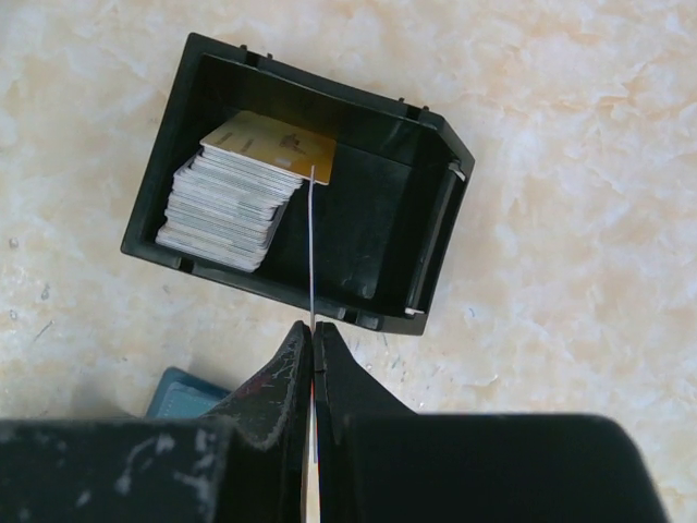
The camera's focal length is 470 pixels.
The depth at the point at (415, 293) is 28.9 cm.
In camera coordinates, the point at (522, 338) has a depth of 34.6 cm.
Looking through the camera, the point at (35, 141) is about 30.1 cm away.
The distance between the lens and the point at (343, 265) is 32.8 cm.
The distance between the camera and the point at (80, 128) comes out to 30.4 cm.
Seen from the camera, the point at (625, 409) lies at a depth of 35.6 cm.
